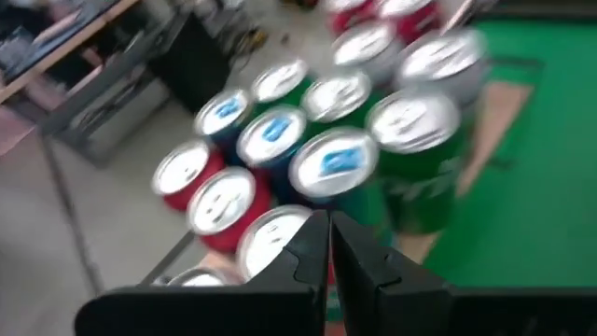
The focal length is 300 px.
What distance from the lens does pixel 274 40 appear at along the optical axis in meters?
2.672

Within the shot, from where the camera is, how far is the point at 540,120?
44.9 centimetres

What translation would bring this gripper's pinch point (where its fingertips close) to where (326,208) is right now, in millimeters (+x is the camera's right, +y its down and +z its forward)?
(5, 4, 72)

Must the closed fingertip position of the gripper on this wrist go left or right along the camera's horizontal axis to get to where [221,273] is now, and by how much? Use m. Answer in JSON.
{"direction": "left", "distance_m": 0.060}

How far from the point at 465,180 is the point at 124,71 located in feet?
8.368

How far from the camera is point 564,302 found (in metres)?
0.035

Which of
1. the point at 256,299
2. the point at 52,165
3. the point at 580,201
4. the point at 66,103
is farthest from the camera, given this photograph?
the point at 52,165

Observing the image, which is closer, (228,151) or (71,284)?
(228,151)

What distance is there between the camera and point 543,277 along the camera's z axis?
340 millimetres

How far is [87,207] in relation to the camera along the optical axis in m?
2.265

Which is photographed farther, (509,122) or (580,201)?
(580,201)

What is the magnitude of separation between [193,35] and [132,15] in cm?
53.7

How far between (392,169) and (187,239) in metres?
1.712

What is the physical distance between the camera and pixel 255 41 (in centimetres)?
278.7

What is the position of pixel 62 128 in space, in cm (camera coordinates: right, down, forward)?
(-184.0, -32.7, 230.8)

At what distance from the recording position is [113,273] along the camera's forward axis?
1.771 metres

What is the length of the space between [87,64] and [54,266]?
1633mm

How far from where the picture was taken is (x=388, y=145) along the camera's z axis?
0.191 metres

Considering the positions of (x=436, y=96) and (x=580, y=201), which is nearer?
(x=436, y=96)

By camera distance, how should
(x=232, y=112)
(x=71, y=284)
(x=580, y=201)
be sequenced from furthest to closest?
(x=71, y=284)
(x=580, y=201)
(x=232, y=112)

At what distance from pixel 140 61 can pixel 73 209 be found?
4.123ft

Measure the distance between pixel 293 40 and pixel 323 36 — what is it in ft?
0.926

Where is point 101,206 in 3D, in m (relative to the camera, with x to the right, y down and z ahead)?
(-1.469, 0.265, 2.201)

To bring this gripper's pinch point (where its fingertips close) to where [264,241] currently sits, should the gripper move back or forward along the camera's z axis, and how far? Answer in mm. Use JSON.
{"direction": "forward", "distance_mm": 75}

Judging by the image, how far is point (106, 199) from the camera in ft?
7.319

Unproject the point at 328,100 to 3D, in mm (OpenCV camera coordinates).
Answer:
(21, -54, 232)

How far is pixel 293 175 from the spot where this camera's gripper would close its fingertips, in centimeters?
8.5
